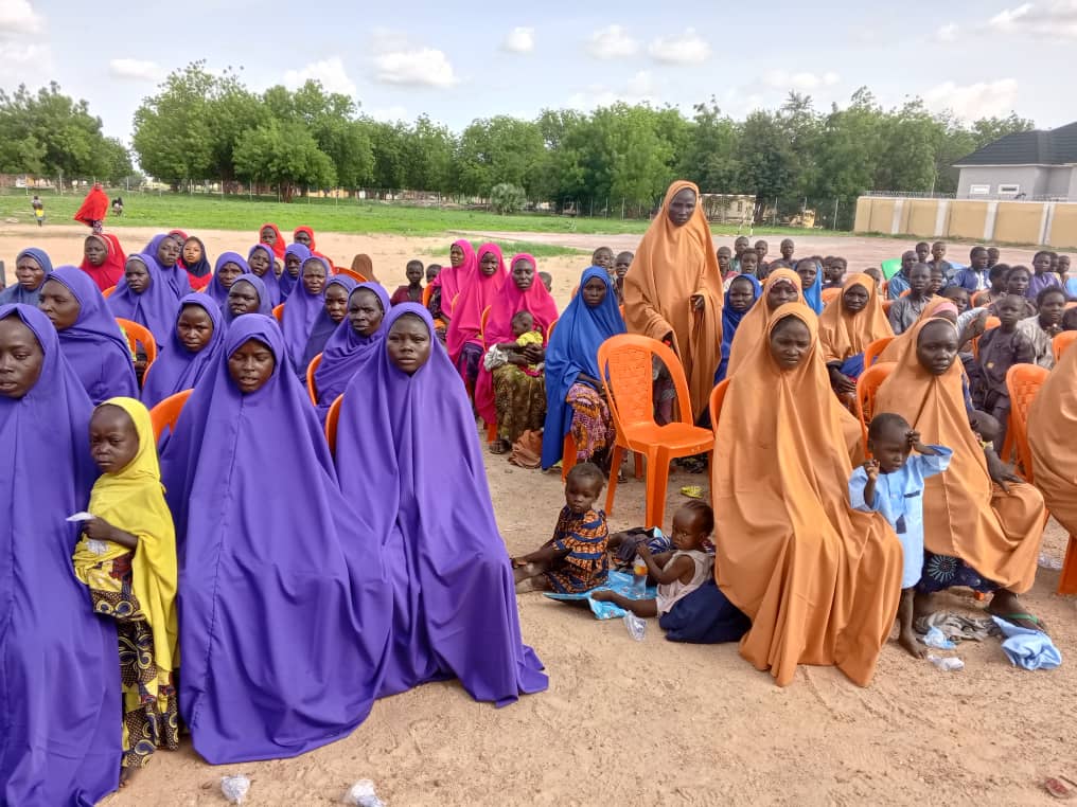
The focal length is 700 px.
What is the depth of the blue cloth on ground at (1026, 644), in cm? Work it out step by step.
Opposite edges: (992, 618), (1060, 664)
Physical span ≈ 40.7 cm
Apparent span = √((1060 - 992)² + (664 - 618)²) = 82 px
Distance = focal length · physical span / apparent span = 700 · 40.7 / 82 = 347.4 cm
